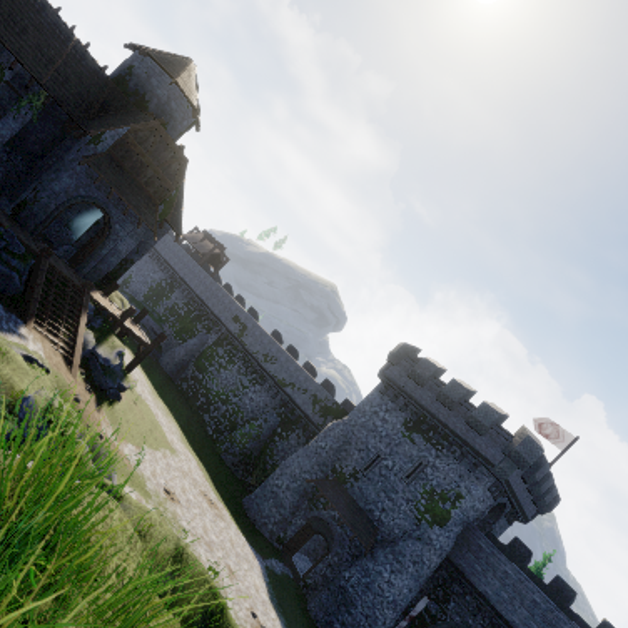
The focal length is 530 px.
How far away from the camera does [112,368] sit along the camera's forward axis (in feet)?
93.5

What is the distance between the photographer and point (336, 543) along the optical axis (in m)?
36.5

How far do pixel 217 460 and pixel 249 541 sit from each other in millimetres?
9996

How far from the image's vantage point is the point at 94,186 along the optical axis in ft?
87.3

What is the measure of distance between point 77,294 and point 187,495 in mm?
12712

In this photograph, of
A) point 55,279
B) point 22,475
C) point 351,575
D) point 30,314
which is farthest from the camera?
point 351,575

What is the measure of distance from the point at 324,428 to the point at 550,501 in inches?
662

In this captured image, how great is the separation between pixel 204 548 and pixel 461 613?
17901 mm

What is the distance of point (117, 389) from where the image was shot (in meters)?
29.6

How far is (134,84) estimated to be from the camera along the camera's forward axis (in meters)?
29.2

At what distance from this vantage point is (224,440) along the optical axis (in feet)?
150

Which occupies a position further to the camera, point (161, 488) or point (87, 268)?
point (87, 268)

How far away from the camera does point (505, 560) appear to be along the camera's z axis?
35353mm

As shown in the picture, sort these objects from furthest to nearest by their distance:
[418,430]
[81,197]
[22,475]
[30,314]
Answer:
[418,430] > [81,197] > [30,314] > [22,475]

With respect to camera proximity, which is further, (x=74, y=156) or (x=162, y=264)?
(x=162, y=264)

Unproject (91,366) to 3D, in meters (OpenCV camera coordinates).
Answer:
(-11.85, 2.76, 26.98)

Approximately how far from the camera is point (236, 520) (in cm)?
3493

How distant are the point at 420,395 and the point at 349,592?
43.9 ft

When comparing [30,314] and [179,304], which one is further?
[179,304]

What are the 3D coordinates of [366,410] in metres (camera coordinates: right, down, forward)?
(3.53, 6.90, 40.81)

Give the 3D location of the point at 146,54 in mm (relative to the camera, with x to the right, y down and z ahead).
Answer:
(-9807, -15197, 29180)

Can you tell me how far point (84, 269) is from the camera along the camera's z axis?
28654 millimetres

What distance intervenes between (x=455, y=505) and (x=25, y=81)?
3449 cm
